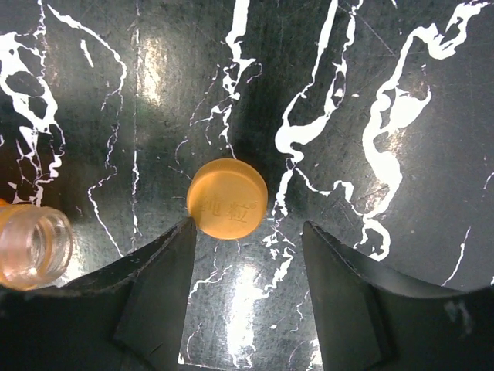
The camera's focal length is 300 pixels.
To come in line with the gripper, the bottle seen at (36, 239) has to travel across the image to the right.
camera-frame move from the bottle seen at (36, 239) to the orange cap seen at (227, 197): 89 millimeters to the right, 20 millimeters up and 1 millimeter forward
